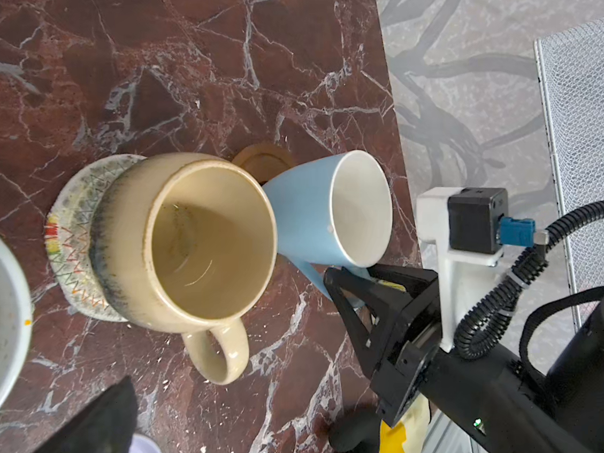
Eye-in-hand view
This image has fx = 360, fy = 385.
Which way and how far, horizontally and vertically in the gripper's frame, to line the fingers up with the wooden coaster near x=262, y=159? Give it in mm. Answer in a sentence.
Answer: Move 40 mm left and 35 mm down.
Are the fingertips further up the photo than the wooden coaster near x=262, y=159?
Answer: No.
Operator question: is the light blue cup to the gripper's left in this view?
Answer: No.
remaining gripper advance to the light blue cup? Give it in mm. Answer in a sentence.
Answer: I'd say 165 mm.
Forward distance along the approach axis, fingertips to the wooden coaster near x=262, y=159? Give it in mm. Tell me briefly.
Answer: 258 mm along the approach axis.
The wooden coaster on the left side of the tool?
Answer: Yes.
